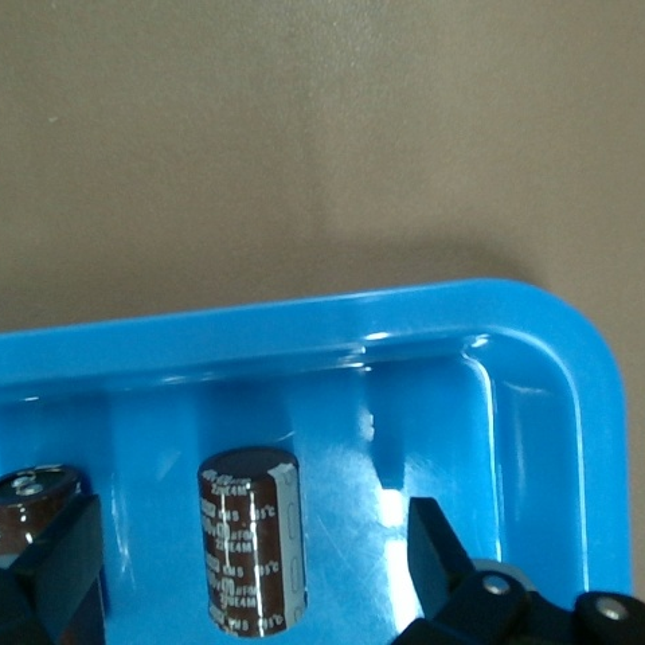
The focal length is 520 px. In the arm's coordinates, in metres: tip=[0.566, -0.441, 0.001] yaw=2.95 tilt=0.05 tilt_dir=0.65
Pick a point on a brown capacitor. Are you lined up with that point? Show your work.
Brown capacitor: at (253, 539)
Where the gripper would land: (255, 525)
Error right in the picture ≈ 0.001 m
Error up in the picture ≈ 0.006 m, ignoring height (the point only appears below the landing spot because of the viewpoint)
Picture right, in the arm's axes = (cos(yaw), sin(yaw)) = (cos(2.95), sin(2.95)) = (-0.982, 0.190)
Picture up, in the arm's axes = (-sin(yaw), cos(yaw)) = (-0.190, -0.982)
Move = error right × picture right + error up × picture up = 0.001 × (-0.982, 0.190) + 0.006 × (-0.190, -0.982) = (-0.002, -0.006) m
Target = tip + move = (0.566, -0.441) + (-0.002, -0.006) = (0.564, -0.447) m
Length of the move = √((-0.002)² + (-0.006)²) = 0.006 m
Lined up (within 0.02 m)? 0.006 < 0.02, so yes
